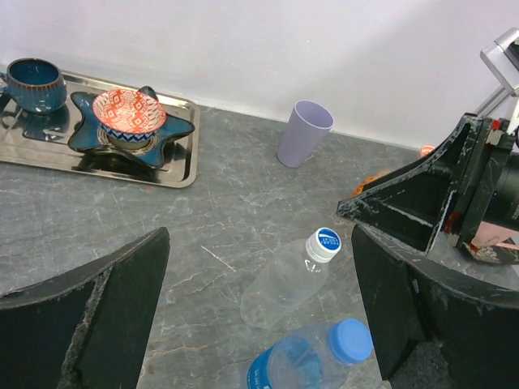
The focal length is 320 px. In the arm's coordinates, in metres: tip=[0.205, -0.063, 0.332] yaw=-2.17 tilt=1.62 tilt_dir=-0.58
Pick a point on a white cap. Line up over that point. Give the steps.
White cap: at (323, 245)
Where the gripper would land: (168, 383)
Gap right in the picture ≈ 0.104 m
Gap up in the picture ≈ 0.087 m
Picture right, in the arm's axes = (cos(yaw), sin(yaw)) = (cos(-2.17), sin(-2.17)) = (-0.564, -0.826)
Picture up, in the arm's axes = (-sin(yaw), cos(yaw)) = (0.826, -0.564)
Move = gap right · picture right + gap up · picture up = 0.104 · (-0.564, -0.826) + 0.087 · (0.826, -0.564) = (0.013, -0.135) m
Target = tip + move = (0.205, -0.063) + (0.013, -0.135) = (0.218, -0.198) m
Length of the move = √(0.013² + (-0.135)²) = 0.136 m
Lined up before moving (within 0.02 m)? 0.136 ≥ 0.02, so no
